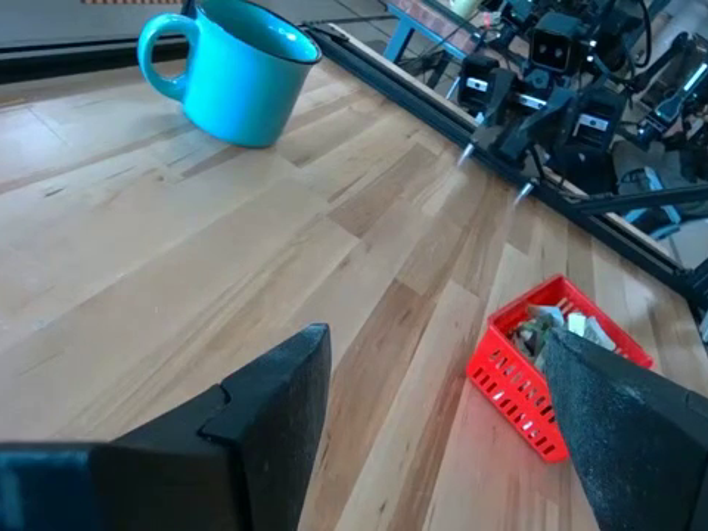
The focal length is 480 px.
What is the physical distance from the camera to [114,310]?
282 mm

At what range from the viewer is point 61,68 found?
420 millimetres

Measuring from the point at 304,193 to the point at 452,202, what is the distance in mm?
202

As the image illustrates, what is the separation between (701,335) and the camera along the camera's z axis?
23.84 inches

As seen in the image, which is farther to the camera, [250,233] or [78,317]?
[250,233]

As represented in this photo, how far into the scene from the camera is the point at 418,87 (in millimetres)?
793

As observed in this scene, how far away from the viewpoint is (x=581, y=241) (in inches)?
26.13

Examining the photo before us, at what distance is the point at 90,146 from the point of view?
37.3cm

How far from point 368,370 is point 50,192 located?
23.6cm

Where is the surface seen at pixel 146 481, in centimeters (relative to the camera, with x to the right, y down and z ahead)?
(-1.9, 2.0, 4.5)

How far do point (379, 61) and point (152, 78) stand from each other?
46.8cm

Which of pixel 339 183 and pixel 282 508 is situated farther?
pixel 339 183

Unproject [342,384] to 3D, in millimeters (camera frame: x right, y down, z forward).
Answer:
(-6, 76, 309)

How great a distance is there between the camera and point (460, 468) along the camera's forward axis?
296 mm

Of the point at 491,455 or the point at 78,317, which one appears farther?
the point at 491,455

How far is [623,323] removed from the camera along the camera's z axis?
532 millimetres

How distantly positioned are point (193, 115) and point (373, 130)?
0.251m
